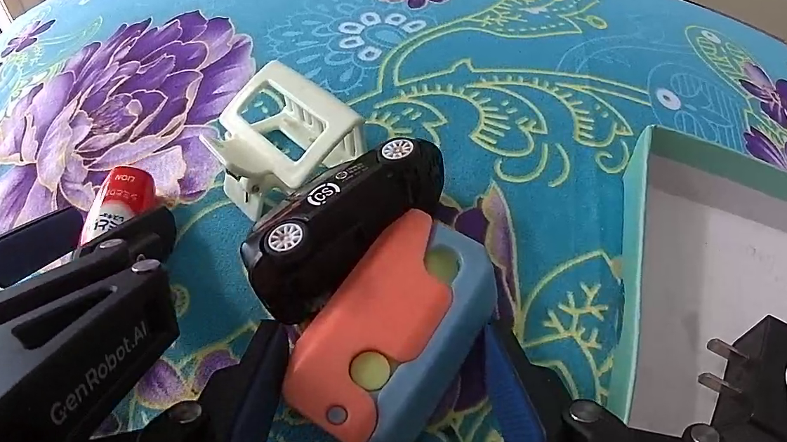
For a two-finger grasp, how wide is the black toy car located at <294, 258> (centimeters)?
2.6 cm.
